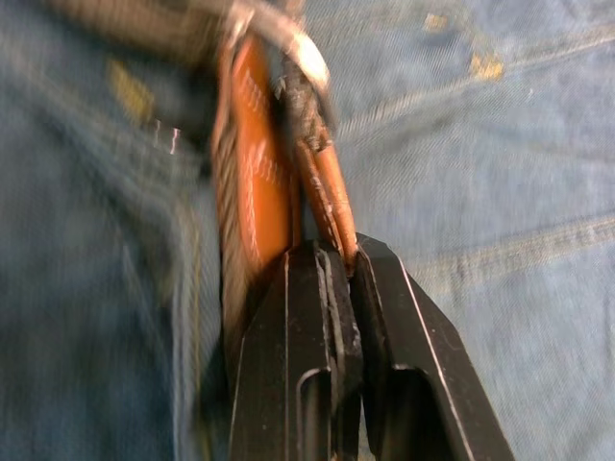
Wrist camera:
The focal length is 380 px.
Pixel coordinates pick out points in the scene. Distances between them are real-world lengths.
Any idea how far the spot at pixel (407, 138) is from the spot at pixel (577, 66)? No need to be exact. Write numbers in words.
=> Thirteen centimetres
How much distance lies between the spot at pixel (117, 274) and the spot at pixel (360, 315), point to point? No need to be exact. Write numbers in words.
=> Seven centimetres
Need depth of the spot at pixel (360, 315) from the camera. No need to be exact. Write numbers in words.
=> Seven centimetres
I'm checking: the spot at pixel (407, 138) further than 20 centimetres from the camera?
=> No
